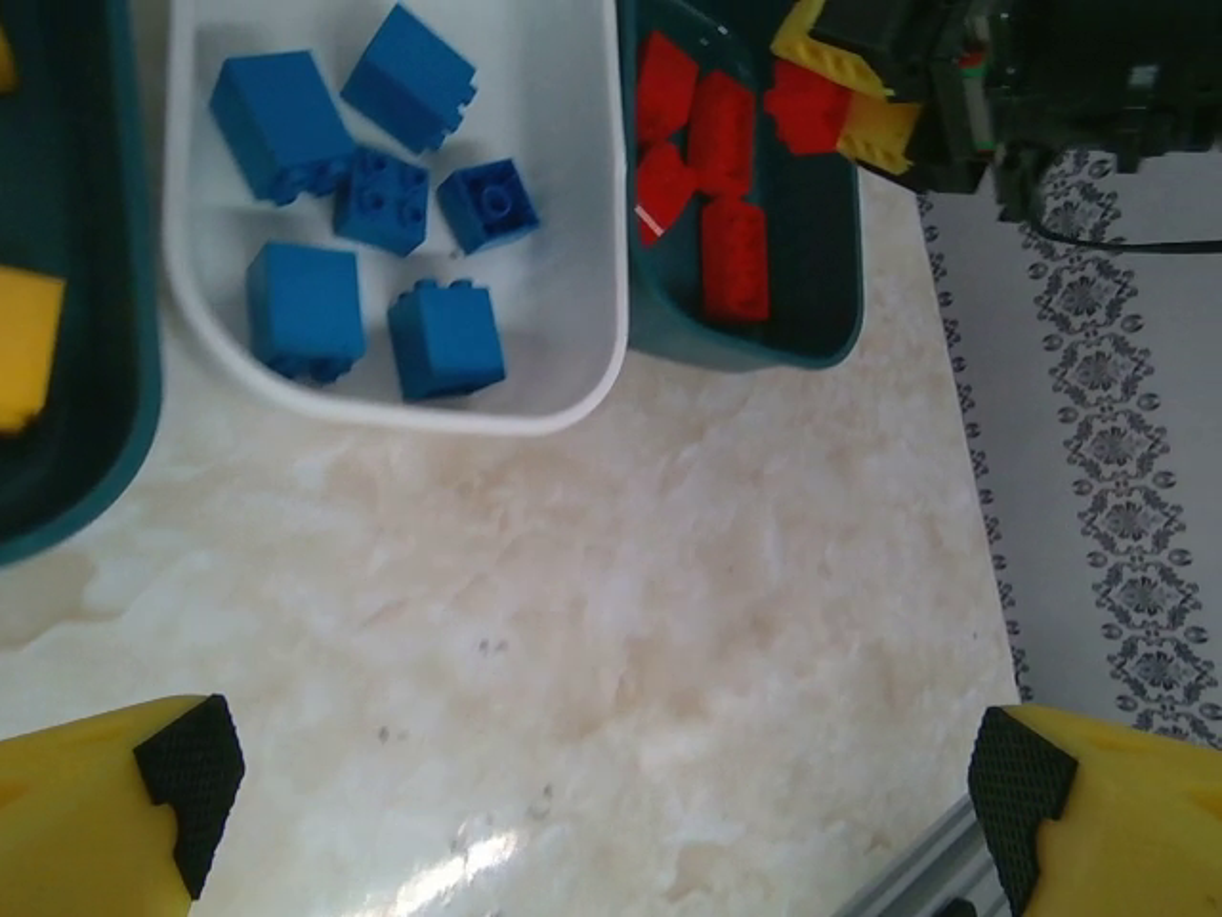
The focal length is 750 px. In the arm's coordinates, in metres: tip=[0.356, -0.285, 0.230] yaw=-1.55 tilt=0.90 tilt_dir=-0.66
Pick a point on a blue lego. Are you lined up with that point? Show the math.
Blue lego: pixel (273, 106)
Spot straight below the gripper: (217, 658)
Offset right in the image: about -0.010 m (measured in the arm's xy plane; from this camera angle, the point appears right of the landing spot)
Offset up in the image: about 0.187 m
Image right, in the arm's axes = (cos(yaw), sin(yaw)) = (cos(-1.55), sin(-1.55)) = (0.021, -1.000)
Image up, in the arm's axes = (-sin(yaw), cos(yaw)) = (1.000, 0.021)
Move = offset right * image right + offset up * image up = -0.010 * (0.021, -1.000) + 0.187 * (1.000, 0.021) = (0.187, 0.014) m
New position = tip + move = (0.356, -0.285) + (0.187, 0.014) = (0.543, -0.271) m
Length of the move = sqrt(0.187^2 + 0.014^2) = 0.188 m
Lined up (within 0.02 m)? 0.188 >= 0.02, so no
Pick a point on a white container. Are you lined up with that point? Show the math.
White container: pixel (545, 109)
Spot straight below the gripper: (217, 658)
Offset right in the image: about 0.105 m
Offset up in the image: about 0.242 m
Image right, in the arm's axes = (cos(yaw), sin(yaw)) = (cos(-1.55), sin(-1.55)) = (0.021, -1.000)
Image up, in the arm's axes = (-sin(yaw), cos(yaw)) = (1.000, 0.021)
Move = offset right * image right + offset up * image up = 0.105 * (0.021, -1.000) + 0.242 * (1.000, 0.021) = (0.244, -0.100) m
New position = tip + move = (0.356, -0.285) + (0.244, -0.100) = (0.600, -0.385) m
Length of the move = sqrt(0.244^2 + (-0.100)^2) = 0.264 m
Lined up (within 0.02 m)? 0.264 >= 0.02, so no
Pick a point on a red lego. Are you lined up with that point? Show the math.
Red lego: pixel (669, 77)
Spot straight below the gripper: (217, 658)
Offset right in the image: about 0.172 m
Offset up in the image: about 0.285 m
Image right, in the arm's axes = (cos(yaw), sin(yaw)) = (cos(-1.55), sin(-1.55)) = (0.021, -1.000)
Image up, in the arm's axes = (-sin(yaw), cos(yaw)) = (1.000, 0.021)
Move = offset right * image right + offset up * image up = 0.172 * (0.021, -1.000) + 0.285 * (1.000, 0.021) = (0.289, -0.166) m
New position = tip + move = (0.356, -0.285) + (0.289, -0.166) = (0.645, -0.451) m
Length of the move = sqrt(0.289^2 + (-0.166)^2) = 0.333 m
Lined up (within 0.02 m)? 0.333 >= 0.02, so no
